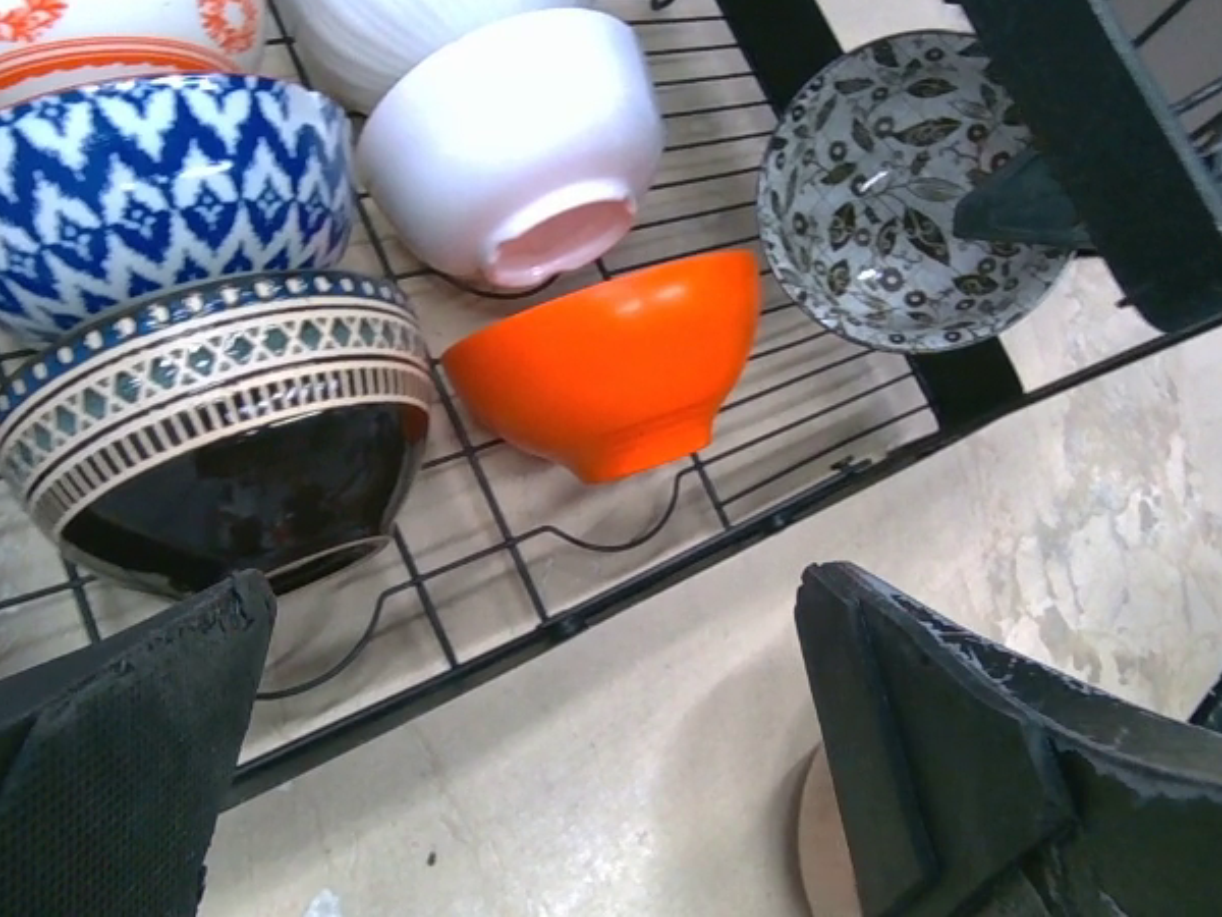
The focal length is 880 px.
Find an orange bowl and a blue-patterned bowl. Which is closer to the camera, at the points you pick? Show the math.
Orange bowl: at (597, 378), depth ≈ 25.9 cm
Blue-patterned bowl: at (129, 188), depth ≈ 19.5 cm
Depths: 19.5 < 25.9
Closer: blue-patterned bowl
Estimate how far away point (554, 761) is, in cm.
31.0
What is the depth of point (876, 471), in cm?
37.6
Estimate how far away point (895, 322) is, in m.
0.335
